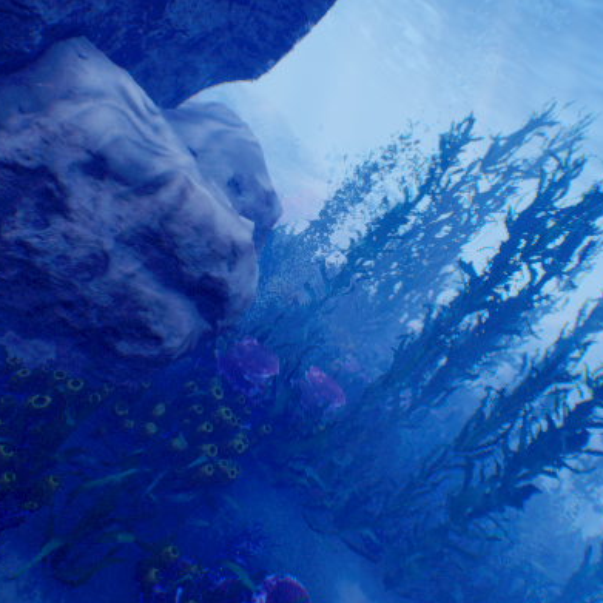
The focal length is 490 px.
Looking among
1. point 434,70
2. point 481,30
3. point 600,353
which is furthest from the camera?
point 434,70

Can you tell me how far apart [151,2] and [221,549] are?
6281 mm

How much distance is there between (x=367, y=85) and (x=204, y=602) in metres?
71.4

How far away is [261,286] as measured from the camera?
34.2 ft

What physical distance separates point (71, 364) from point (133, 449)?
1128 mm

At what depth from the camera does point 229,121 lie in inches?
332

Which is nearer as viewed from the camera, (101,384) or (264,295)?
(101,384)

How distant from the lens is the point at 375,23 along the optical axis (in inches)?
1399

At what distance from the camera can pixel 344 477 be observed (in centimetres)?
781

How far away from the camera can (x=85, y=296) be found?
4.86 m

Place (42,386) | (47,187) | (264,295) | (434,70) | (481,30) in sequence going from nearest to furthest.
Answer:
(47,187) < (42,386) < (264,295) < (481,30) < (434,70)

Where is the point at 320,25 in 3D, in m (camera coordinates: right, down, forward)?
(2.16, -32.64, 54.27)

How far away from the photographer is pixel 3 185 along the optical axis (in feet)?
14.9

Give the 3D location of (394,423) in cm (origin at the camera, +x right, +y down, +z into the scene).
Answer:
(164, 209, 915)

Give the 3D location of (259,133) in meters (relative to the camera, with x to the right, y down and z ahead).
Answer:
(-2.60, -10.50, 29.42)

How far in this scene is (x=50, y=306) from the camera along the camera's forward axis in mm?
4897

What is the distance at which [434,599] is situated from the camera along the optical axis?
7828 millimetres

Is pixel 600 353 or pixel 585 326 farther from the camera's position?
pixel 600 353

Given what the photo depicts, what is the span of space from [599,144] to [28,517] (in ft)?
91.4

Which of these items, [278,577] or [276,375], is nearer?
[278,577]

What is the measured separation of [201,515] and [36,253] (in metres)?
3.72

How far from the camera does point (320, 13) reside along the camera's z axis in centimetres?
669

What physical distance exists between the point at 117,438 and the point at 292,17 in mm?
6090
